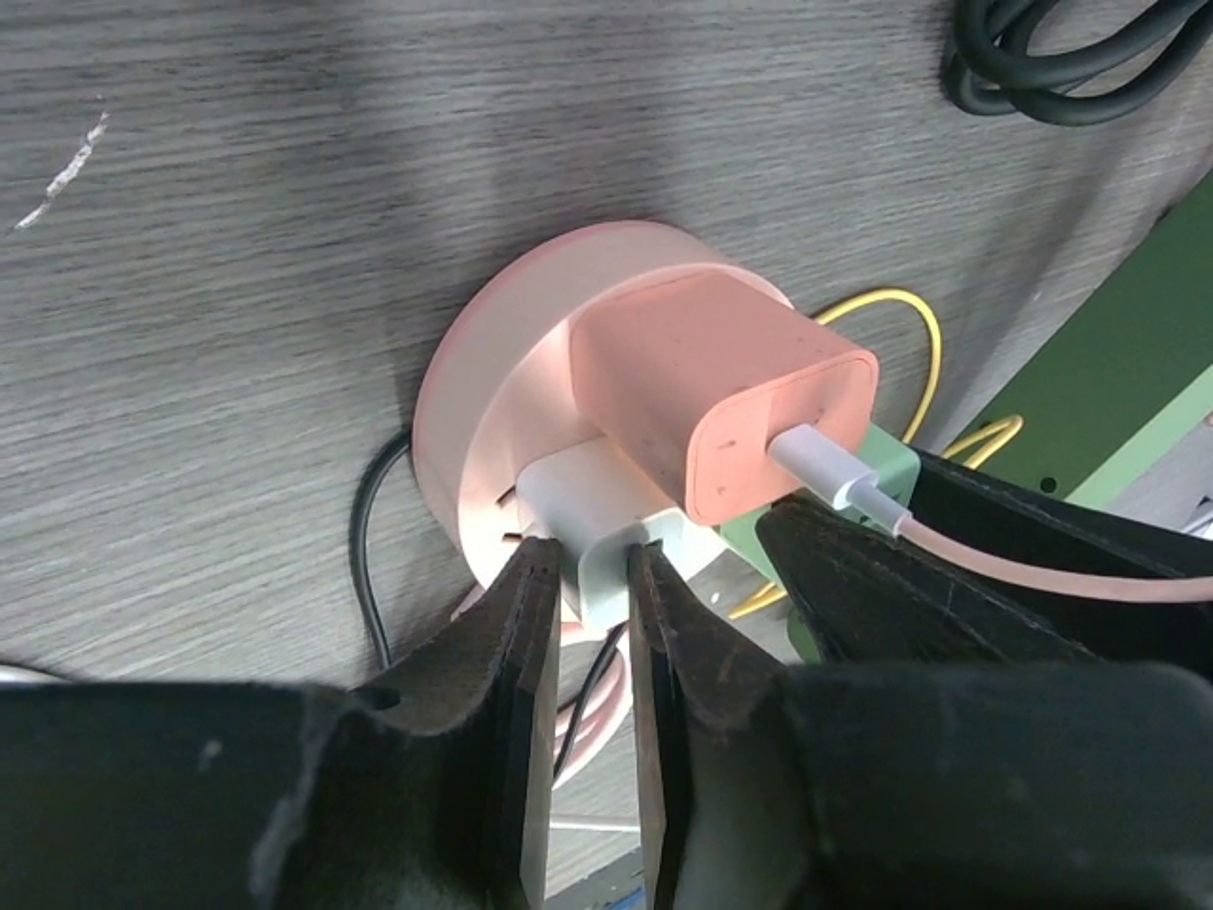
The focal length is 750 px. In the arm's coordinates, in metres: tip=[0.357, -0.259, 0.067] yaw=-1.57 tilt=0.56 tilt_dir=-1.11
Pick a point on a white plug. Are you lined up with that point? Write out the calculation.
White plug: pixel (592, 497)
Spot straight below the gripper: (591, 550)
Error right in the image ≈ 0.003 m
Error up in the image ≈ 0.009 m
Image right, in the arm's axes = (cos(yaw), sin(yaw)) = (cos(-1.57), sin(-1.57)) = (0.001, -1.000)
Image up, in the arm's axes = (-sin(yaw), cos(yaw)) = (1.000, 0.001)
Move = error right · image right + error up · image up = 0.003 · (0.001, -1.000) + 0.009 · (1.000, 0.001) = (0.009, -0.003) m
New position = tip + move = (0.357, -0.259) + (0.009, -0.003) = (0.366, -0.262) m
Length of the move = √(0.009² + (-0.003)²) = 0.009 m
Lined up (within 0.02 m)? 0.009 < 0.02, so yes
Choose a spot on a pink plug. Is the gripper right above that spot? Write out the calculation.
Pink plug: pixel (719, 385)
Spot straight below the gripper: (591, 550)
Error right in the image ≈ 0.016 m
Error up in the image ≈ 0.041 m
Image right, in the arm's axes = (cos(yaw), sin(yaw)) = (cos(-1.57), sin(-1.57)) = (0.001, -1.000)
Image up, in the arm's axes = (-sin(yaw), cos(yaw)) = (1.000, 0.001)
Move = error right · image right + error up · image up = 0.016 · (0.001, -1.000) + 0.041 · (1.000, 0.001) = (0.041, -0.016) m
New position = tip + move = (0.357, -0.259) + (0.041, -0.016) = (0.398, -0.275) m
Length of the move = √(0.041² + (-0.016)²) = 0.044 m
Lined up (within 0.02 m)? 0.044 ≥ 0.02, so no
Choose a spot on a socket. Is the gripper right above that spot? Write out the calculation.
Socket: pixel (497, 363)
Spot straight below the gripper: (591, 550)
Error right in the image ≈ -0.005 m
Error up in the image ≈ 0.029 m
Image right, in the arm's axes = (cos(yaw), sin(yaw)) = (cos(-1.57), sin(-1.57)) = (0.001, -1.000)
Image up, in the arm's axes = (-sin(yaw), cos(yaw)) = (1.000, 0.001)
Move = error right · image right + error up · image up = -0.005 · (0.001, -1.000) + 0.029 · (1.000, 0.001) = (0.029, 0.005) m
New position = tip + move = (0.357, -0.259) + (0.029, 0.005) = (0.386, -0.254) m
Length of the move = √(0.029² + 0.005²) = 0.029 m
Lined up (within 0.02 m)? 0.029 ≥ 0.02, so no
